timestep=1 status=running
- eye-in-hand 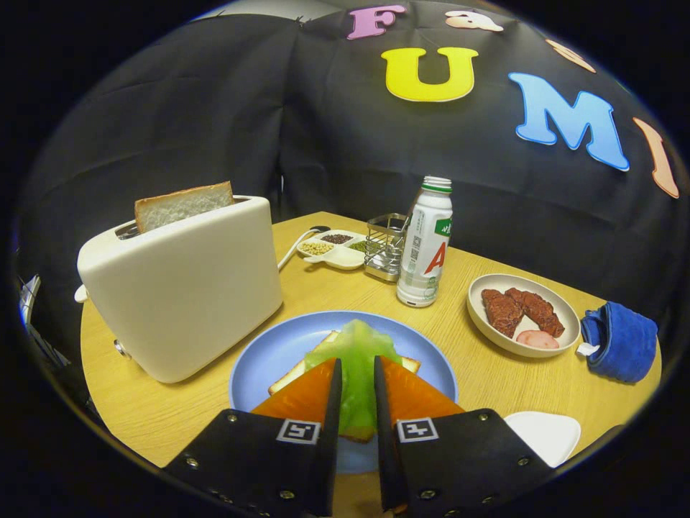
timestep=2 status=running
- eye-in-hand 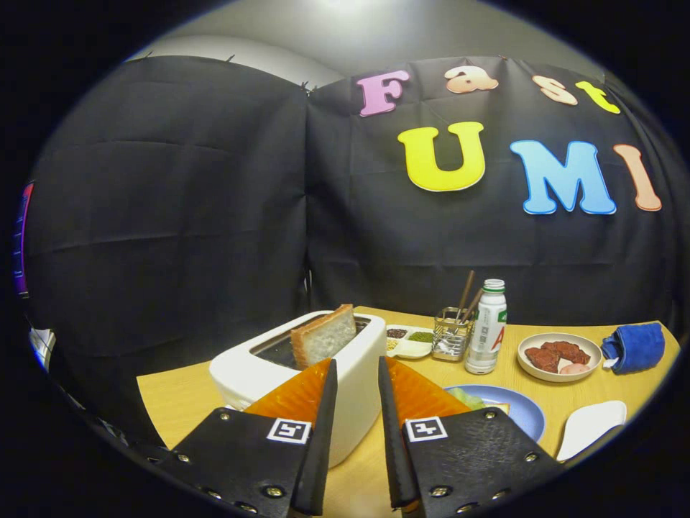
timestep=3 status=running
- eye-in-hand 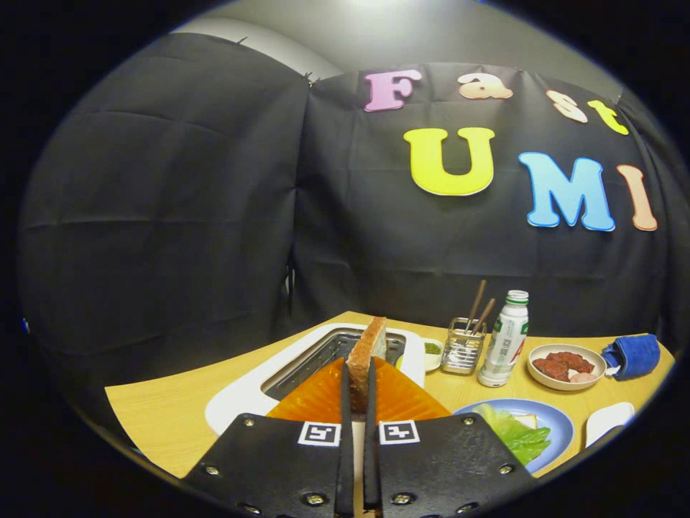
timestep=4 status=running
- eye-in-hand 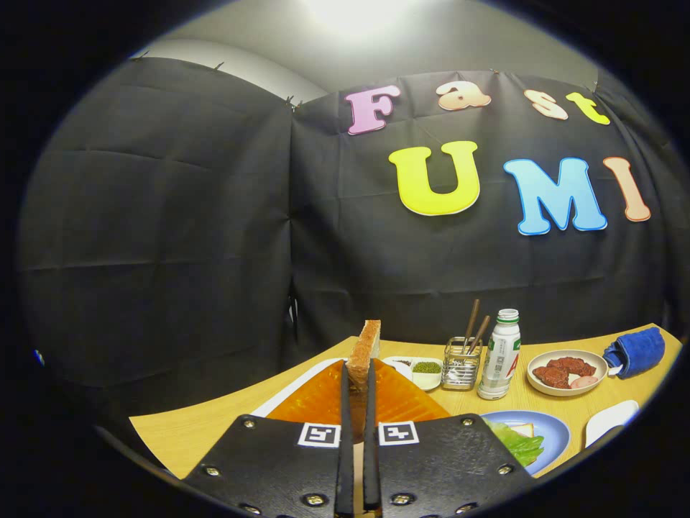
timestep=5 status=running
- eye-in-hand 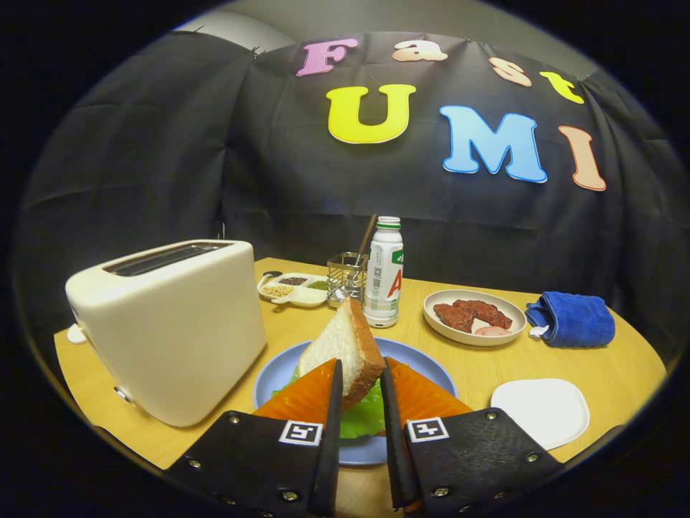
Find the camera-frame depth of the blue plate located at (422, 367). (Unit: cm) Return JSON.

{"value_cm": 25.0}

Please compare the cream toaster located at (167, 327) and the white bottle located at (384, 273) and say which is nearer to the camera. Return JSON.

{"value": "cream toaster"}

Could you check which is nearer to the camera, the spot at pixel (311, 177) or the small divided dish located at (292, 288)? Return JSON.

{"value": "small divided dish located at (292, 288)"}

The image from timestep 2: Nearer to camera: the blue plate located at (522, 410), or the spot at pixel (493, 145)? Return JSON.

{"value": "blue plate located at (522, 410)"}

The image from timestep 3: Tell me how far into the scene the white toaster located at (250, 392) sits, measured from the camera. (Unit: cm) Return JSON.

{"value_cm": 12.3}

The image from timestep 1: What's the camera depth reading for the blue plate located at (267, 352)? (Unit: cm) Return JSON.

{"value_cm": 21.6}

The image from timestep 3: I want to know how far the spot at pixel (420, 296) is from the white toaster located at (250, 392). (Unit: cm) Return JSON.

{"value_cm": 67.2}

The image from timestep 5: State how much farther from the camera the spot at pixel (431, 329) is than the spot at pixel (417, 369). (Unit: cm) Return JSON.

{"value_cm": 13.0}

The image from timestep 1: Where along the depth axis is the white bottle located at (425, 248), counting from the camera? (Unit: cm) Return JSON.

{"value_cm": 29.0}

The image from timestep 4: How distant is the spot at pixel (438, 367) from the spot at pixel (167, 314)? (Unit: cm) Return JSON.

{"value_cm": 78.0}

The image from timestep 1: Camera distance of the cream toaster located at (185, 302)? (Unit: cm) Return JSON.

{"value_cm": 17.1}

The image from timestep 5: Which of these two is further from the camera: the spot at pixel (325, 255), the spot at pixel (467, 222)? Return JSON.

{"value": "spot at pixel (325, 255)"}

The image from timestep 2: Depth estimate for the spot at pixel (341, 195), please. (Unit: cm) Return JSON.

{"value_cm": 93.2}

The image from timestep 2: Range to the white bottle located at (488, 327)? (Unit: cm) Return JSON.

{"value_cm": 33.0}

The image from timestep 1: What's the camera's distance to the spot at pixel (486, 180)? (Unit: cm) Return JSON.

{"value_cm": 49.6}

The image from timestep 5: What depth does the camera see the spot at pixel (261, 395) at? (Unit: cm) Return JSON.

{"value_cm": 18.3}

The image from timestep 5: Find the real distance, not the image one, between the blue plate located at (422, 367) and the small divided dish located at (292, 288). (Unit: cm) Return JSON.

{"value_cm": 33.8}

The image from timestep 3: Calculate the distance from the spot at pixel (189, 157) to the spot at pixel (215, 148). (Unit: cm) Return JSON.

{"value_cm": 10.8}

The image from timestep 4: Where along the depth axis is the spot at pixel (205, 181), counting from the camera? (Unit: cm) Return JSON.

{"value_cm": 69.3}

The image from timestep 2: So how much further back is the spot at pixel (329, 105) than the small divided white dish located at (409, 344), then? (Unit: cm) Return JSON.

{"value_cm": 48.7}

